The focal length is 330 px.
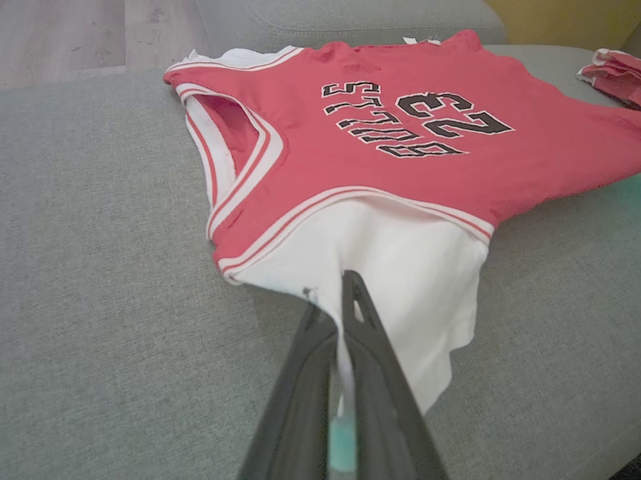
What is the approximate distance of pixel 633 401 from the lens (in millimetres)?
186

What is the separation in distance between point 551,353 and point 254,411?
0.186m

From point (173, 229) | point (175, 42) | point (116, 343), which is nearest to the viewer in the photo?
point (116, 343)

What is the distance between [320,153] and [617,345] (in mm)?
251

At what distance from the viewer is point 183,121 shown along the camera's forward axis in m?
0.291

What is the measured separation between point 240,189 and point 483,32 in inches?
27.43

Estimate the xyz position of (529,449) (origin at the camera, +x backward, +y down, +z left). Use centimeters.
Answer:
(-16.6, 11.6, -11.6)

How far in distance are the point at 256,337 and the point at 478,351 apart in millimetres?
135

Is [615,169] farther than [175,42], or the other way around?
[175,42]

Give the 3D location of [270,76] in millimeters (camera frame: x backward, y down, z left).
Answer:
(-324, -159, 48)

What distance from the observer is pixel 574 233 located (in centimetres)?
25.6

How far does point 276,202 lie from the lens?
0.203 m

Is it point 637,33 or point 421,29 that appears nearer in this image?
point 421,29

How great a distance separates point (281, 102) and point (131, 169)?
0.437ft

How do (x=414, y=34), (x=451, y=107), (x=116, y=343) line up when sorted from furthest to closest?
(x=414, y=34) → (x=451, y=107) → (x=116, y=343)

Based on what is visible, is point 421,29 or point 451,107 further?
point 421,29

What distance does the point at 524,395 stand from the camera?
181mm

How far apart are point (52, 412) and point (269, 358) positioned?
0.351 ft

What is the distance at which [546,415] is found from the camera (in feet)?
0.577

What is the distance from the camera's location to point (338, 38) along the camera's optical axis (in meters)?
0.562

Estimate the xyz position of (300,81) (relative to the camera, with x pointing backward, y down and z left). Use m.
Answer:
(-0.327, -0.155, 0.019)

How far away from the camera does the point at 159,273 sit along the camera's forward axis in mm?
204

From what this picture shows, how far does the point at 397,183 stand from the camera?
0.733 feet
